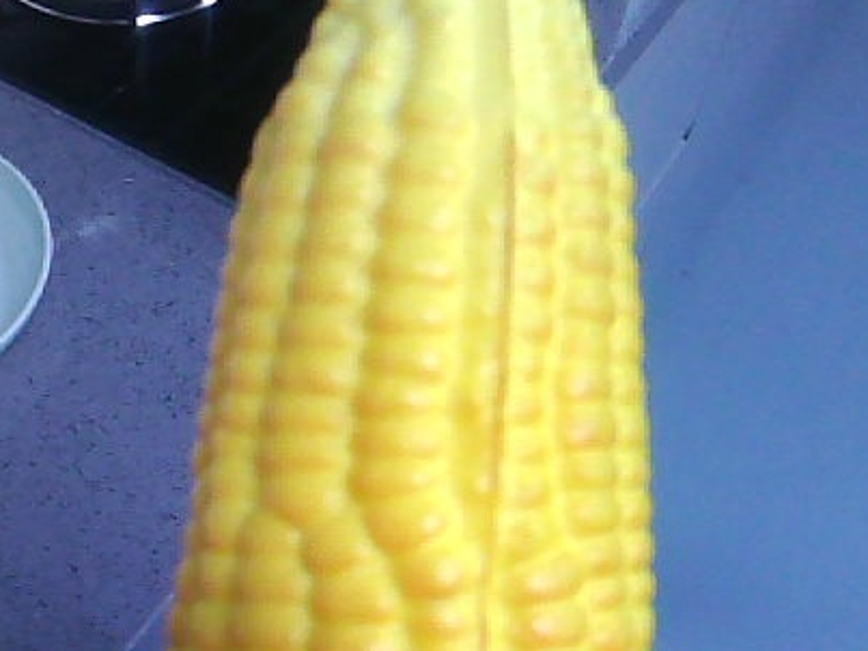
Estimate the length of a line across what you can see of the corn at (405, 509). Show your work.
Physical size: about 4.2 cm
Opposite edges: (194, 499), (648, 521)
Size in pixels = sqrt((648 - 194)^2 + (521 - 499)^2) = 455 px
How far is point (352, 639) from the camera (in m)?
0.084
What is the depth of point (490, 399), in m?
0.087
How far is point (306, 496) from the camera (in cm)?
8.7
